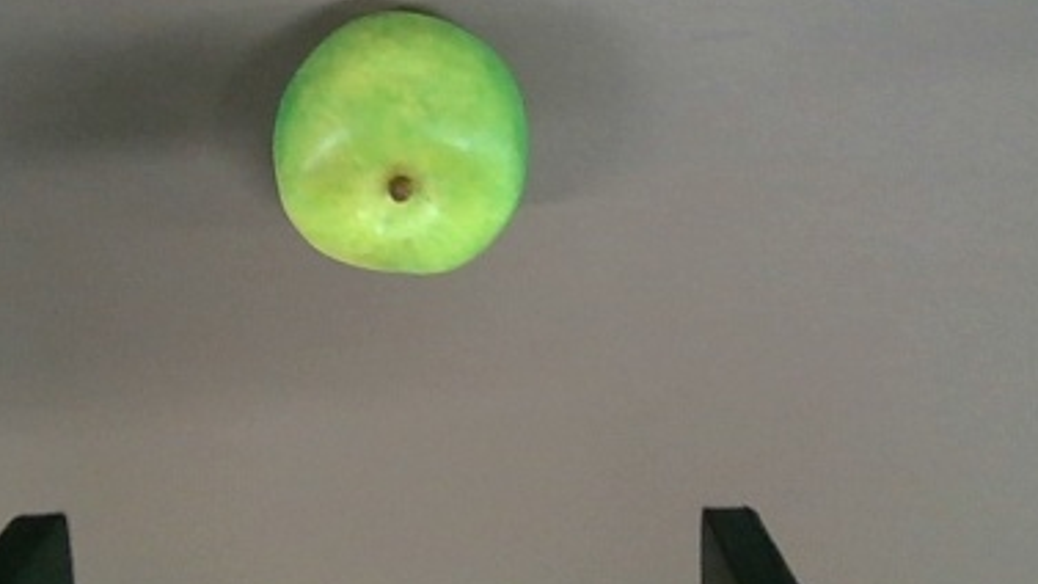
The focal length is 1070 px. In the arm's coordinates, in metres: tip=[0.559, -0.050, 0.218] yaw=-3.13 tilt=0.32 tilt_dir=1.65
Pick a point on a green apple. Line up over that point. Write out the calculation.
Green apple: pixel (400, 125)
Where the gripper would land: (403, 110)
Error right in the picture ≈ -0.001 m
Error up in the picture ≈ -0.004 m
Picture right, in the arm's axes = (cos(yaw), sin(yaw)) = (cos(-3.13), sin(-3.13)) = (-1.000, -0.012)
Picture up, in the arm's axes = (-sin(yaw), cos(yaw)) = (0.012, -1.000)
Move = error right · picture right + error up · picture up = -0.001 · (-1.000, -0.012) + (-0.004) · (0.012, -1.000) = (0.001, 0.004) m
New position = tip + move = (0.559, -0.050) + (0.001, 0.004) = (0.560, -0.046) m
Length of the move = √(0.001² + 0.004²) = 0.004 m
Lined up to begin with (within 0.02 m)? 0.004 < 0.02, so yes
